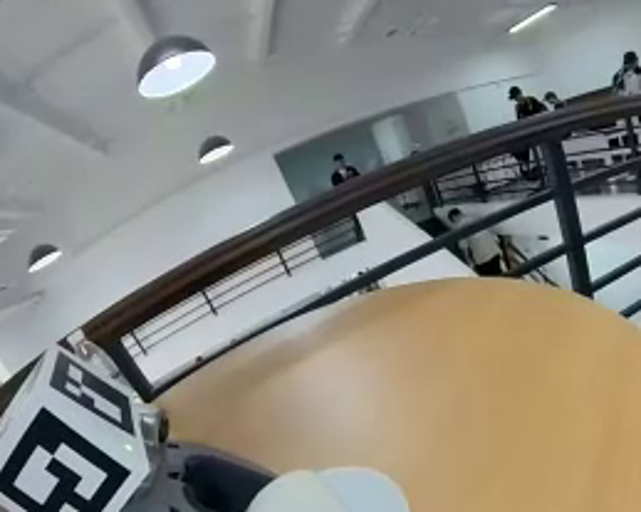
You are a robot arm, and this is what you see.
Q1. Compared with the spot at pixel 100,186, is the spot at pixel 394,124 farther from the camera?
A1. Yes.

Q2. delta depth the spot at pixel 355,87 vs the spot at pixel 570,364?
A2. ~6.56 metres.

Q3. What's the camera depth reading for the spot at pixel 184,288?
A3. ~0.91 metres.

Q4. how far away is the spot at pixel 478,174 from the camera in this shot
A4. ~6.16 metres.

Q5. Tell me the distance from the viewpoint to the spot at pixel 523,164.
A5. ~5.38 metres.

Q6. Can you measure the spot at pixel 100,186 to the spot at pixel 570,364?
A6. ~7.15 metres.

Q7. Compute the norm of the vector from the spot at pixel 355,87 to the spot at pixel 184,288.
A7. ~6.76 metres.

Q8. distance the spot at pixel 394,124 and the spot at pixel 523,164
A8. ~2.58 metres.

